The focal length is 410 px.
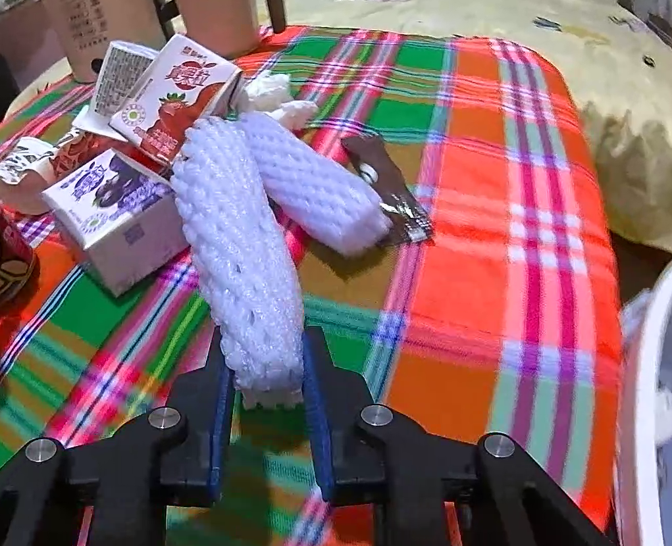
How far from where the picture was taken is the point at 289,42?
1.213ft

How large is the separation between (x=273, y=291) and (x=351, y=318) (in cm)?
5.4

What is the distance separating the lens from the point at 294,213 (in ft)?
0.592

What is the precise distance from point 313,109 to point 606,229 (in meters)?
0.194

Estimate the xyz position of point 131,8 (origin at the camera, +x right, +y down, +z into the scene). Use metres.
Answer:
(-0.214, -0.294, 0.338)

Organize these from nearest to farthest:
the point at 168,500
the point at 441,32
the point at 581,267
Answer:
the point at 168,500 → the point at 581,267 → the point at 441,32

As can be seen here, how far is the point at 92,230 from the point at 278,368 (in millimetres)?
110

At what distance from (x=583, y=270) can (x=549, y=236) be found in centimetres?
2.5

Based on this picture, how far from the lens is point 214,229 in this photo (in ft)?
0.411

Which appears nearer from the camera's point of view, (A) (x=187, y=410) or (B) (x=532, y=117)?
(A) (x=187, y=410)

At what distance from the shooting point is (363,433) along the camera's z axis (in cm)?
7.6

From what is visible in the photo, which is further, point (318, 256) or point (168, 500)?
point (318, 256)

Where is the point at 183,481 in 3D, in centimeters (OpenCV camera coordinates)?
(-2.5, 3.8, 6.2)

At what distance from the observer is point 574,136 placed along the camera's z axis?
0.247 m

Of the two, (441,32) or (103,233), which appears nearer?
(103,233)

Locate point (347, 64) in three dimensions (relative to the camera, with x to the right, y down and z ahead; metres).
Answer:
(0.016, -0.180, 0.322)

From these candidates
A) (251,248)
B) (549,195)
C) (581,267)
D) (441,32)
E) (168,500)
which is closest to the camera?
(168,500)

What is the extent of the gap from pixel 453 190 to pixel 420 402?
0.117 metres

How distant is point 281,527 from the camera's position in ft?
0.370

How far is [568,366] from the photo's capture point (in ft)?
0.469

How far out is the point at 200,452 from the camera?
6.9 cm

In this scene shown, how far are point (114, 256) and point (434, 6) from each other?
33.44 inches

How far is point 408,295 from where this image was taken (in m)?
0.169
